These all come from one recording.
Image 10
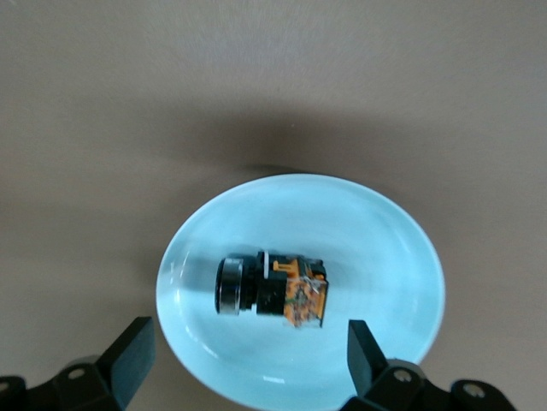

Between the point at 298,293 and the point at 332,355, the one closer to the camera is the point at 298,293.
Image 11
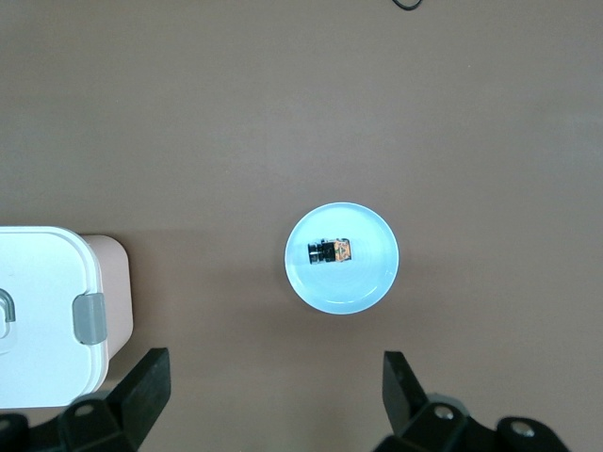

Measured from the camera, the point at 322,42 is 58cm away.
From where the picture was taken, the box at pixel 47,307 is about 46cm away.
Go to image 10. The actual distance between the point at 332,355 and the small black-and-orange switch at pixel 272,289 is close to 9cm.
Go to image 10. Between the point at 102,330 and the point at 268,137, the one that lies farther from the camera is the point at 102,330.
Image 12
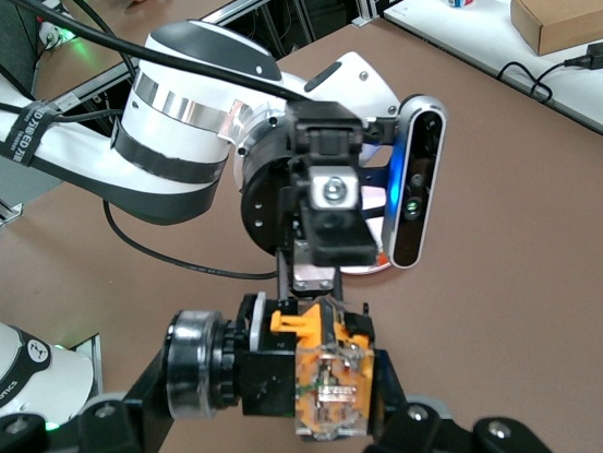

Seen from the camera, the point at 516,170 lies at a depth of 70cm.
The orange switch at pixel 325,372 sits 13cm from the camera.
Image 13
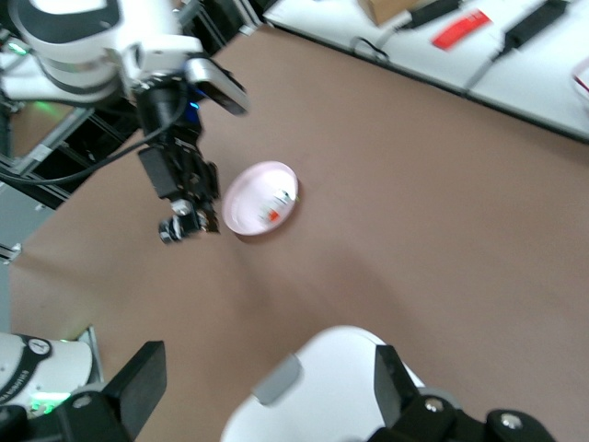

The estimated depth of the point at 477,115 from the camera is 65cm.
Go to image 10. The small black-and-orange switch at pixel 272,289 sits 20cm from the camera.
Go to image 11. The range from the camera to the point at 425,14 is 58cm.
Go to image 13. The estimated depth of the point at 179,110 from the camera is 42cm.
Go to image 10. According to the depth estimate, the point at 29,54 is 18cm from the camera.
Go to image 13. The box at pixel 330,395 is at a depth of 39cm.
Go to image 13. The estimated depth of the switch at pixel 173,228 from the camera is 42cm.
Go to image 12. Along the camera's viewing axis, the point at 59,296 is 87cm out.
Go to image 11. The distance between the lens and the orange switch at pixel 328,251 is 59cm.
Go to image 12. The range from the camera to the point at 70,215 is 105cm.
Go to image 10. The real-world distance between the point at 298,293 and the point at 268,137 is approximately 9cm.
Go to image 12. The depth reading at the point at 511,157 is 72cm.
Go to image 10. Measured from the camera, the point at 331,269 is 22cm away.
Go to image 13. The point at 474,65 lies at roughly 71cm from the camera.
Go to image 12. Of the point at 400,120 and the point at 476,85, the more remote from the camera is the point at 476,85.
